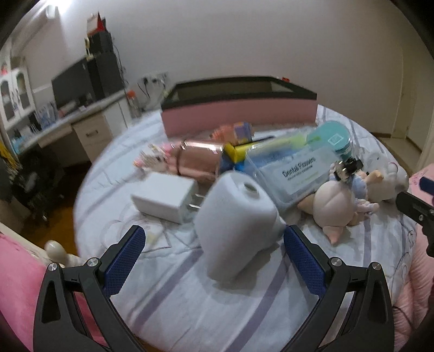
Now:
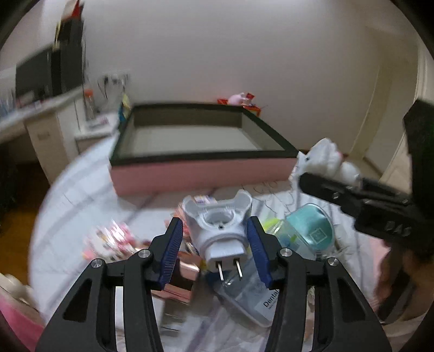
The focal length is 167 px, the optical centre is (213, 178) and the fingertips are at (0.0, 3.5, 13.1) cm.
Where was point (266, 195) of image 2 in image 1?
[293, 128]
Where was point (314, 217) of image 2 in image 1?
[333, 128]
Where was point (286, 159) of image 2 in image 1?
[310, 101]
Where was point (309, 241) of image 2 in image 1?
[328, 143]
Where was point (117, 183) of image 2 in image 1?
[167, 125]
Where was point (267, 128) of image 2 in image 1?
[291, 86]
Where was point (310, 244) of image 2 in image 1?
[330, 146]
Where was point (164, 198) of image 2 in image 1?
[206, 133]
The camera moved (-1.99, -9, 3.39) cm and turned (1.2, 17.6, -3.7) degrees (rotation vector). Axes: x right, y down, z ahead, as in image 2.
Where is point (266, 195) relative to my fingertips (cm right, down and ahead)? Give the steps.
In image 1: (293, 128)
Lens distortion: too large to triangulate
Depth by eye ≈ 22.1 cm
Right of the camera ≈ 7.3 cm
Down from the camera ≈ 2.4 cm
Offset = (right, down, depth) - fingertips = (7.3, 2.4, 22.1) - (0.0, 3.5, 13.1) = (7.3, -1.1, 9.0) cm
Between the fingers? no
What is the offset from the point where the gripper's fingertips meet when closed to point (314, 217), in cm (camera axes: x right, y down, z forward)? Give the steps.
In image 1: (333, 128)
Lens distortion: too large to triangulate
Depth by eye ≈ 15.9 cm
Right of the camera ≈ 11.4 cm
Down from the camera ≈ 4.3 cm
Offset = (right, down, depth) - fingertips = (11.4, 4.3, 15.9) - (0.0, 3.5, 13.1) = (11.4, 0.8, 2.8) cm
Between the fingers? no
